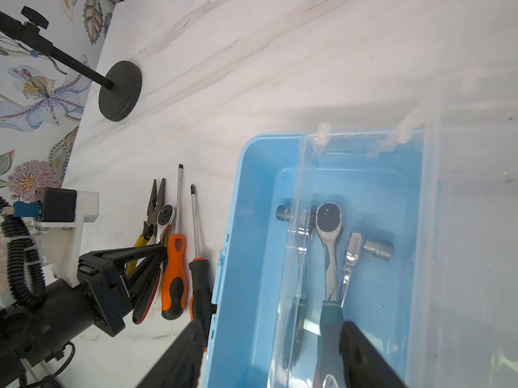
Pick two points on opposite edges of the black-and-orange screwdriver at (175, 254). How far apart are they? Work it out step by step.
Actual span: about 20.1 cm
Edge pixels: (171, 319), (182, 165)
Apparent span = sqrt((182 - 171)^2 + (319 - 165)^2) = 154 px
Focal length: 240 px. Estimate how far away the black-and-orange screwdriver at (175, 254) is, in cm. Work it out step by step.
Distance = focal length * actual span / apparent span = 240 * 20.1 / 154 = 31.3 cm
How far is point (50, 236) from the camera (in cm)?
23.8
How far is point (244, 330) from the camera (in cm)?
24.7
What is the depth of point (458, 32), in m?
0.226
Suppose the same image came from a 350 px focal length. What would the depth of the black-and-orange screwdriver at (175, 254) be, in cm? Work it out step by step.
Distance = focal length * actual span / apparent span = 350 * 20.1 / 154 = 45.7 cm
